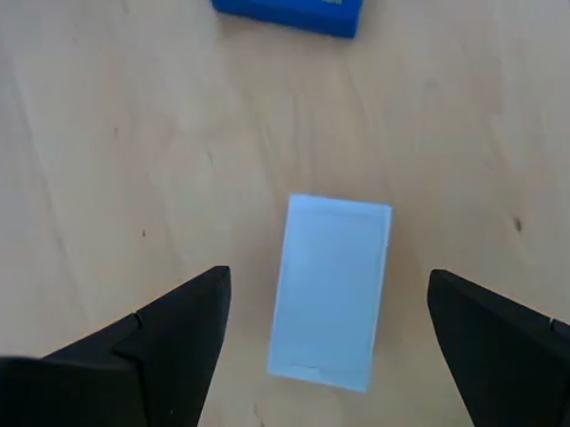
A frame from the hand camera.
[request] Please state the horizontal and vertical adjustment that aligns the gripper's axis with the lavender block. Use mm.
[reply] right: 3 mm and down: 13 mm
[request] Question for the scene: gripper goes 28 mm ahead in its facing direction — is the lavender block still beyond it? Reply YES or NO.
[reply] NO
